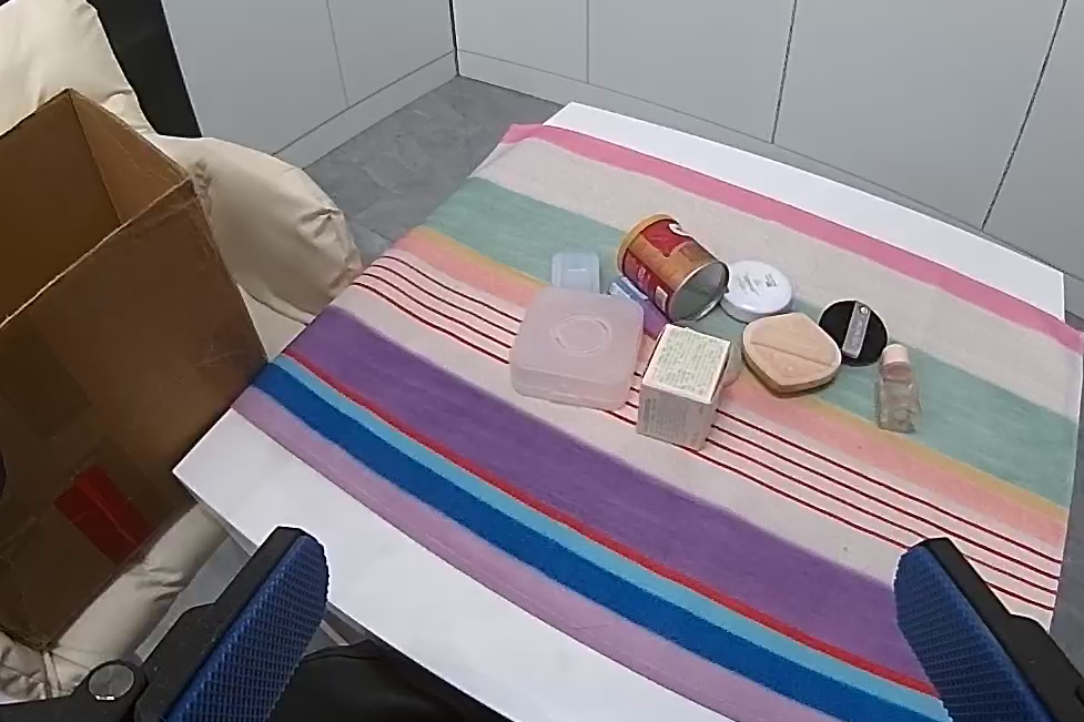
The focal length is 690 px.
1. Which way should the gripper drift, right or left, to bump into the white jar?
Right.
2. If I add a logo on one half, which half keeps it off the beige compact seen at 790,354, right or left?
Left.
